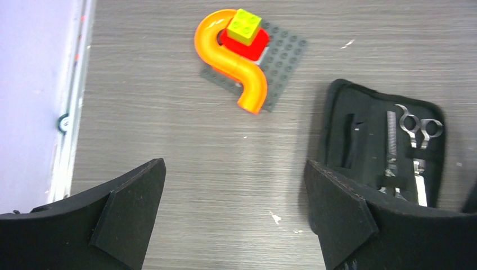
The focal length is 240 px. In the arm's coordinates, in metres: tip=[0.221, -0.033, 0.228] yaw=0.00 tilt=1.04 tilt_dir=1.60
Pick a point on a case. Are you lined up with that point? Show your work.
Case: pixel (356, 153)
Going straight down, the gripper lands at: (243, 171)
Error right in the picture ~ 0.161 m
Error up in the picture ~ 0.025 m
Picture right, in the arm's axes = (cos(yaw), sin(yaw)) = (cos(0.00), sin(0.00)) = (1.000, 0.000)
Picture up, in the arm's axes = (-sin(yaw), cos(yaw)) = (0.000, 1.000)
Move = error right * picture right + error up * picture up = 0.161 * (1.000, 0.000) + 0.025 * (0.000, 1.000) = (0.161, 0.025) m
Goal = tip + move = (0.221, -0.033) + (0.161, 0.025) = (0.382, -0.008) m
Distance to move = sqrt(0.161**2 + 0.025**2) = 0.163 m
Lined up (within 0.02 m)? 0.163 >= 0.02, so no
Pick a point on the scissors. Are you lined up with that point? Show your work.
Scissors: pixel (421, 123)
Going straight down, the gripper lands at: (243, 171)
Error right in the picture ~ 0.260 m
Error up in the picture ~ 0.068 m
Picture right, in the arm's axes = (cos(yaw), sin(yaw)) = (cos(0.00), sin(0.00)) = (1.000, 0.000)
Picture up, in the arm's axes = (-sin(yaw), cos(yaw)) = (0.000, 1.000)
Move = error right * picture right + error up * picture up = 0.260 * (1.000, 0.000) + 0.068 * (0.000, 1.000) = (0.260, 0.068) m
Goal = tip + move = (0.221, -0.033) + (0.260, 0.068) = (0.481, 0.035) m
Distance to move = sqrt(0.260**2 + 0.068**2) = 0.269 m
Lined up (within 0.02 m)? 0.269 >= 0.02, so no
